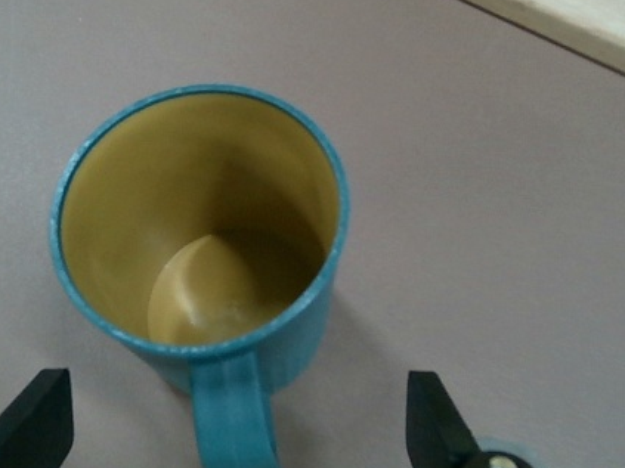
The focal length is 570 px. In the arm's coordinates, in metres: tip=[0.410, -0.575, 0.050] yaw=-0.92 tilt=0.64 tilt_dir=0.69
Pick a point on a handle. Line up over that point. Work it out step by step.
Handle: pixel (229, 396)
Going straight down, the gripper lands at: (239, 404)
Error right in the picture ≈ 0.000 m
Error up in the picture ≈ -0.003 m
Picture right, in the arm's axes = (cos(yaw), sin(yaw)) = (cos(-0.92), sin(-0.92)) = (0.606, -0.796)
Picture up, in the arm's axes = (-sin(yaw), cos(yaw)) = (0.796, 0.606)
Move = error right × picture right + error up × picture up = 0.000 × (0.606, -0.796) + (-0.003) × (0.796, 0.606) = (-0.002, -0.002) m
New position = tip + move = (0.410, -0.575) + (-0.002, -0.002) = (0.408, -0.577) m
Distance to move = √((-0.002)² + (-0.002)²) = 0.003 m
Lined up before moving (within 0.02 m)? 0.003 < 0.02, so yes
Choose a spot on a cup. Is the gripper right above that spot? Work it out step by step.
Cup: pixel (200, 217)
Going straight down, the gripper lands at: (239, 404)
Error right in the picture ≈ -0.022 m
Error up in the picture ≈ 0.082 m
Picture right, in the arm's axes = (cos(yaw), sin(yaw)) = (cos(-0.92), sin(-0.92)) = (0.606, -0.796)
Picture up, in the arm's axes = (-sin(yaw), cos(yaw)) = (0.796, 0.606)
Move = error right × picture right + error up × picture up = -0.022 × (0.606, -0.796) + 0.082 × (0.796, 0.606) = (0.052, 0.067) m
New position = tip + move = (0.410, -0.575) + (0.052, 0.067) = (0.462, -0.508) m
Distance to move = √(0.052² + 0.067²) = 0.085 m
Lined up (within 0.02 m)? 0.085 ≥ 0.02, so no
